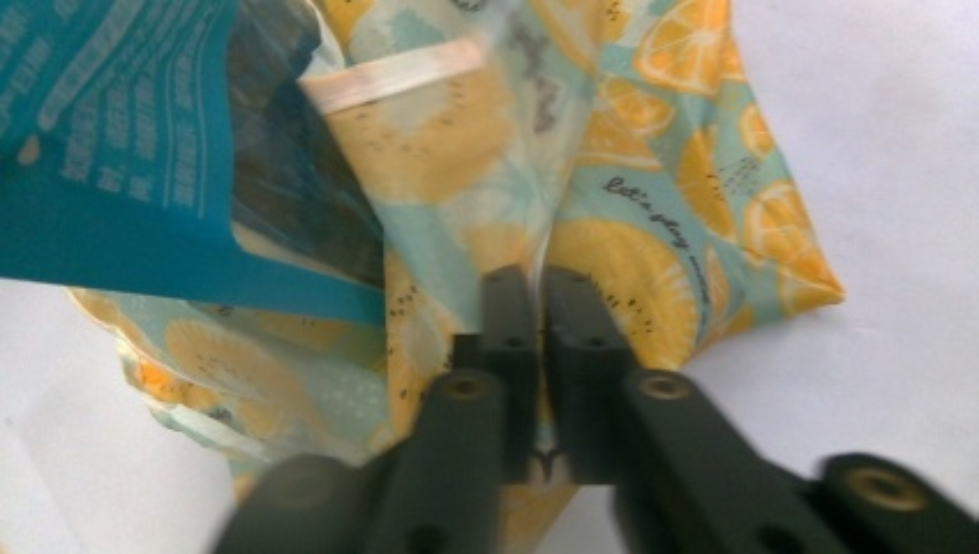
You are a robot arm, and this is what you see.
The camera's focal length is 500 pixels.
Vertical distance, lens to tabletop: 211 millimetres.
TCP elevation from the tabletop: 100 millimetres.
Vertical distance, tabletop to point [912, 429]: 0 millimetres.
